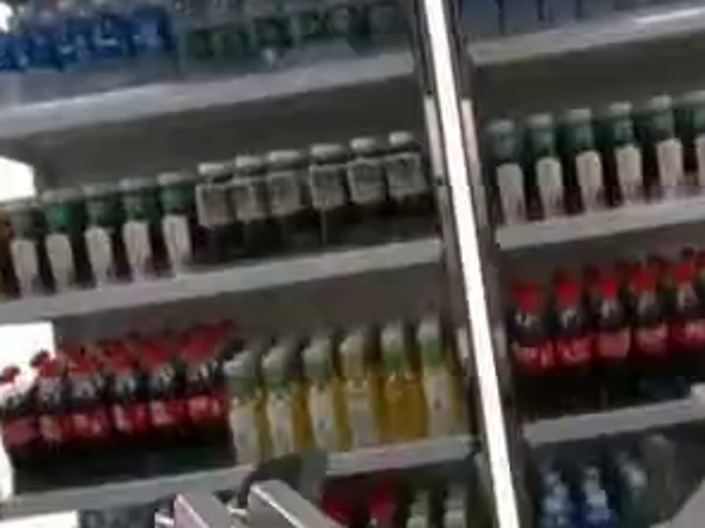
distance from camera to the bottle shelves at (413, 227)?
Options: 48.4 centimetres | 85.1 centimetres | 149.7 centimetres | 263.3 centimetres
149.7 centimetres
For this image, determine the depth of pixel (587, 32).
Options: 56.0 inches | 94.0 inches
56.0 inches
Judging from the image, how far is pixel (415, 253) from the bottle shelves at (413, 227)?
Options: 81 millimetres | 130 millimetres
81 millimetres
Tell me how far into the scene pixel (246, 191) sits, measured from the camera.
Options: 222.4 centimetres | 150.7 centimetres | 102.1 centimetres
150.7 centimetres
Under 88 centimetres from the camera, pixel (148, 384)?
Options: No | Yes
No
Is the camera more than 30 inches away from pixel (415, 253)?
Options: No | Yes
Yes
